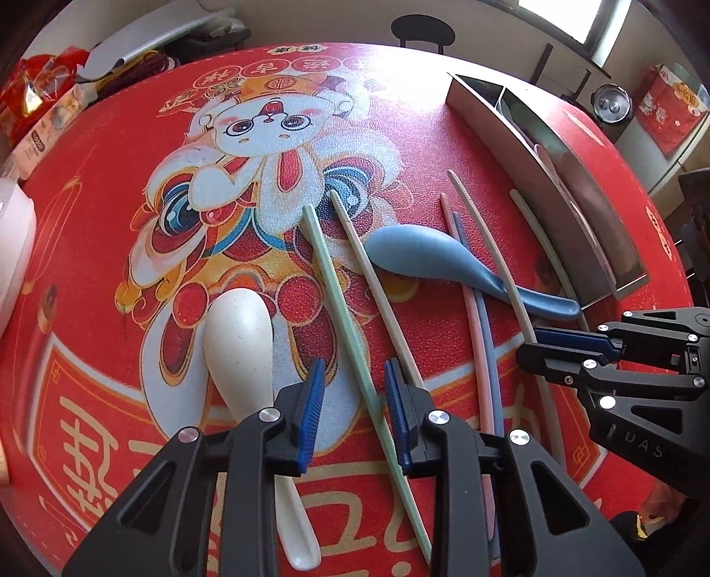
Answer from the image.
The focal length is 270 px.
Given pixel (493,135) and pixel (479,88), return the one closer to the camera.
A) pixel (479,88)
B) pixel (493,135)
B) pixel (493,135)
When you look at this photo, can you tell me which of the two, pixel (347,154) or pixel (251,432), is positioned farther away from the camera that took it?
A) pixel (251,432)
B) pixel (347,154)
B) pixel (347,154)
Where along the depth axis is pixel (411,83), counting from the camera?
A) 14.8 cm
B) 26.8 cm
B) 26.8 cm
